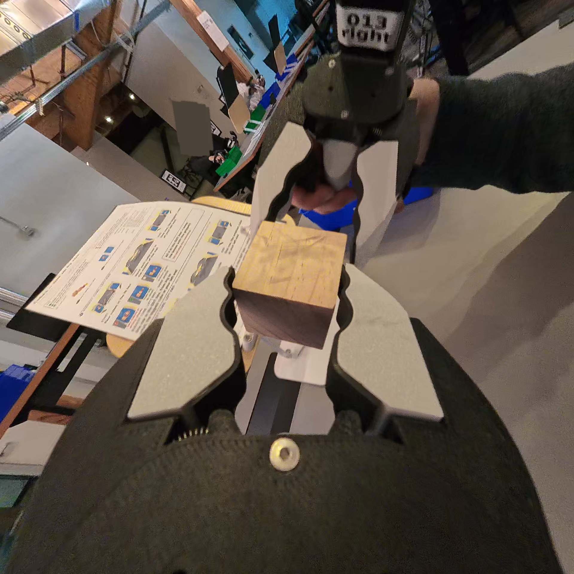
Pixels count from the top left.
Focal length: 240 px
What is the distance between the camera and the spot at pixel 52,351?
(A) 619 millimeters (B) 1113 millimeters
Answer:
(B)
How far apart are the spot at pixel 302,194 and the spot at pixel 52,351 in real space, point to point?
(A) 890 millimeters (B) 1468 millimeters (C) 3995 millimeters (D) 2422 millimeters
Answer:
(B)
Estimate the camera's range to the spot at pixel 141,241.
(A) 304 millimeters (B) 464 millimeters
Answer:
(B)
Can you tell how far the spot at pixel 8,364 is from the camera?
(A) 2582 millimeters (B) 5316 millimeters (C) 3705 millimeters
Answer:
(A)
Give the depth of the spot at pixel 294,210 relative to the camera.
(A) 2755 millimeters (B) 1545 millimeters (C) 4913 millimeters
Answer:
(A)
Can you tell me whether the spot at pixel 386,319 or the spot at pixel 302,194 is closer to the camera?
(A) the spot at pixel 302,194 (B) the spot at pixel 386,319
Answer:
(B)
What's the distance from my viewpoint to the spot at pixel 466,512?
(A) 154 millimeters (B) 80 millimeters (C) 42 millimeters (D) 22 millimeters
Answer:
(C)
